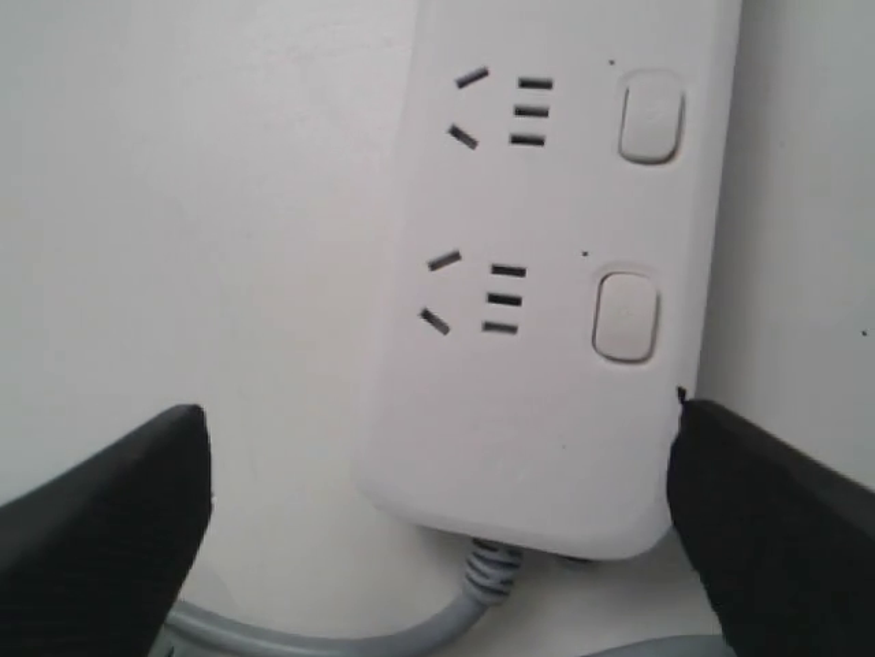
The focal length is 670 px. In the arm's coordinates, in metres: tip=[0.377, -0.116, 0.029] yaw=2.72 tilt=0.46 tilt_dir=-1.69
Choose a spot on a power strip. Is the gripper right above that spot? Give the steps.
Power strip: at (563, 136)
Spot straight below the gripper: (455, 462)
Offset right in the picture ≈ 0.023 m
Offset up in the picture ≈ 0.067 m
Picture right, in the arm's axes = (cos(yaw), sin(yaw)) = (cos(2.72), sin(2.72)) = (-0.912, 0.409)
Picture up, in the arm's axes = (-sin(yaw), cos(yaw)) = (-0.409, -0.912)
Move = offset right · picture right + offset up · picture up = 0.023 · (-0.912, 0.409) + 0.067 · (-0.409, -0.912) = (-0.048, -0.052) m
Goal = tip + move = (0.377, -0.116) + (-0.048, -0.052) = (0.329, -0.168) m
Length of the move = √((-0.048)² + (-0.052)²) = 0.071 m
Lined up (within 0.02 m)? 0.071 ≥ 0.02, so no
